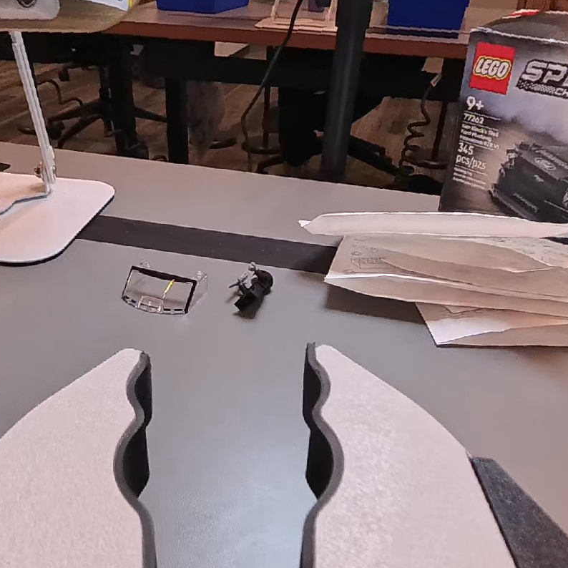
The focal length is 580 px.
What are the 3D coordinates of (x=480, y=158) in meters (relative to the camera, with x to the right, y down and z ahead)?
(0.148, -0.089, 0.490)

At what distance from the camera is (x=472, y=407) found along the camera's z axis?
12.06 inches

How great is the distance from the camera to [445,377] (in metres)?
0.328

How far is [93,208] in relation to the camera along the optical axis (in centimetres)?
49.6

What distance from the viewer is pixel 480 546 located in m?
0.075

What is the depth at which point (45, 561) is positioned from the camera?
6.7 cm

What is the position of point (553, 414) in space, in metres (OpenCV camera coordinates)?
(0.138, 0.071, 0.306)

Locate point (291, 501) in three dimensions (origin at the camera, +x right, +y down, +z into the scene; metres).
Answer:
(0.003, 0.096, 0.238)

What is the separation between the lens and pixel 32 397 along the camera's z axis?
284 mm

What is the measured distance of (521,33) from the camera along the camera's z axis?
44.0 centimetres

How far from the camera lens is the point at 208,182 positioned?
58.3 cm

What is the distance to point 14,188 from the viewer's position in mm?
513
